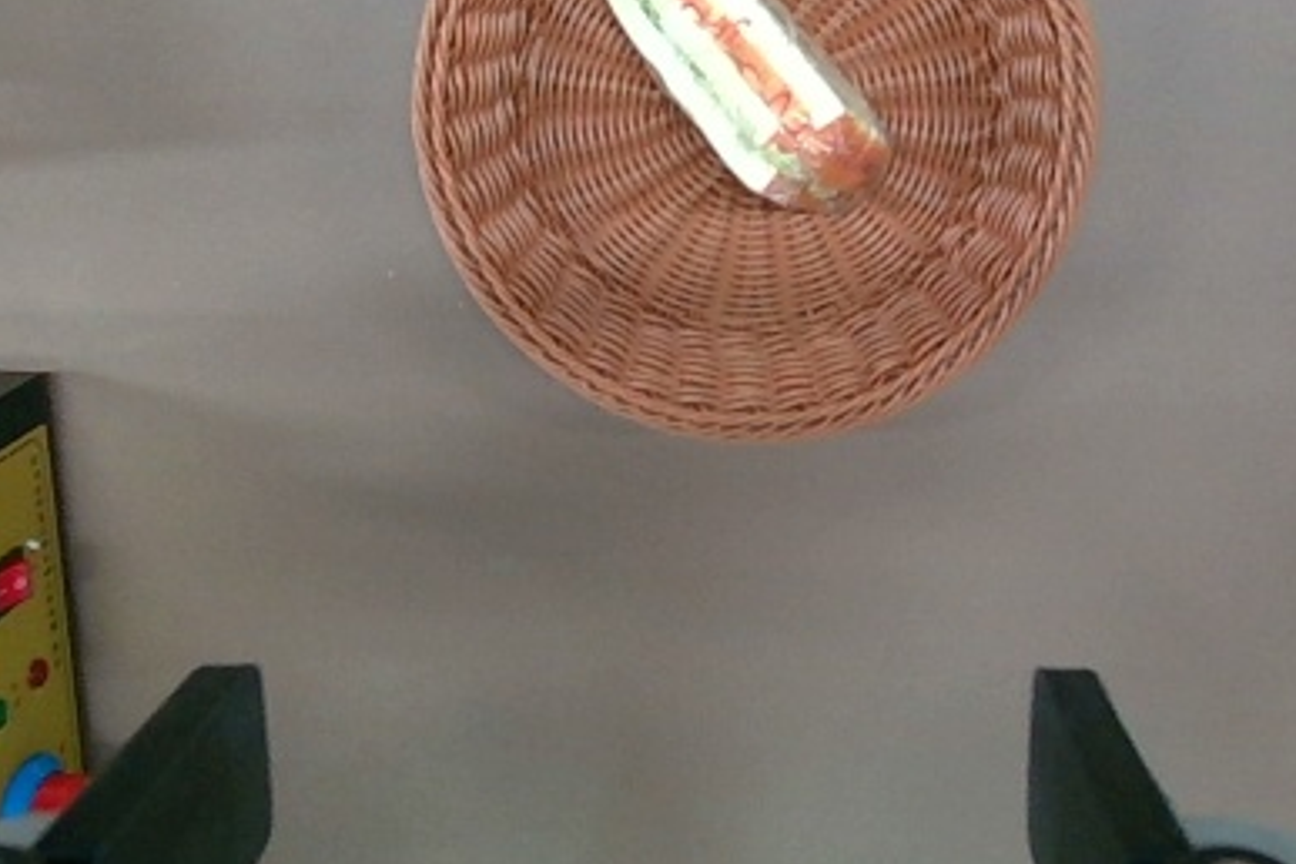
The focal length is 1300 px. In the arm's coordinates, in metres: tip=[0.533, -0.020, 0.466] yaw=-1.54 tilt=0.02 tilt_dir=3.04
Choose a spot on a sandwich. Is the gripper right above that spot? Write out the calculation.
Sandwich: pixel (741, 61)
Going straight down, the gripper lands at: (727, 201)
Error right in the image ≈ 0.008 m
Error up in the image ≈ 0.068 m
Image right, in the arm's axes = (cos(yaw), sin(yaw)) = (cos(-1.54), sin(-1.54)) = (0.031, -1.000)
Image up, in the arm's axes = (-sin(yaw), cos(yaw)) = (1.000, 0.031)
Move = error right × image right + error up × image up = 0.008 × (0.031, -1.000) + 0.068 × (1.000, 0.031) = (0.068, -0.006) m
Goal = tip + move = (0.533, -0.020) + (0.068, -0.006) = (0.601, -0.026) m
Distance to move = √(0.068² + (-0.006)²) = 0.068 m
Lined up (within 0.02 m)? 0.068 ≥ 0.02, so no
